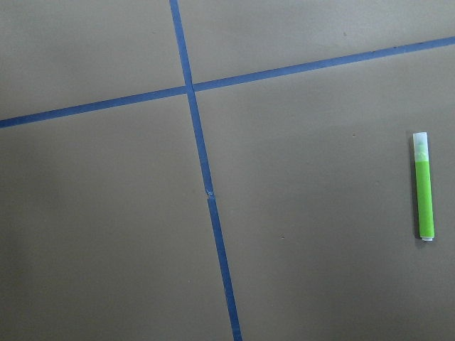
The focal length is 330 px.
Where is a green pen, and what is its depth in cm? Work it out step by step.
Location: (421, 140)
Edges: (419, 132), (427, 240)
Apparent size = √((427 − 419)² + (240 − 132)²) = 108 px
Real size ≈ 13.5 cm
Distance = focal length × real size / apparent size = 330 × 13.5 / 108 = 41.2 cm
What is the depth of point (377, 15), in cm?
42.3
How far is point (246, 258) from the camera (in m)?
0.407
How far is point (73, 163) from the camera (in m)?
0.409
